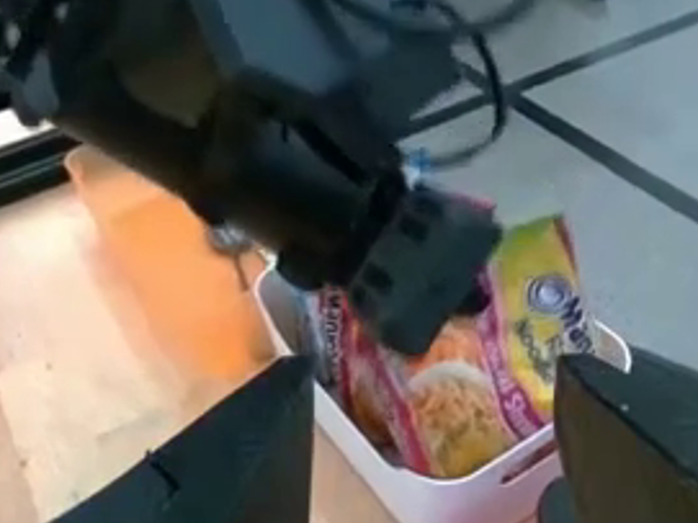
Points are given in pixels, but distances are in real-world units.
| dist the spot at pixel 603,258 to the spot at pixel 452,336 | 1.57 metres |
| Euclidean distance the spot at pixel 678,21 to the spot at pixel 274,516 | 3.03 metres |
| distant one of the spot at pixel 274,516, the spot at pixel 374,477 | The spot at pixel 374,477 |
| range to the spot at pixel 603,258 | 1.89 metres |
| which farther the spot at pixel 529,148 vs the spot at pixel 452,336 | The spot at pixel 529,148 |
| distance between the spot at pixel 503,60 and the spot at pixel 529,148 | 0.53 metres |
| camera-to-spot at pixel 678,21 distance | 2.77 metres |
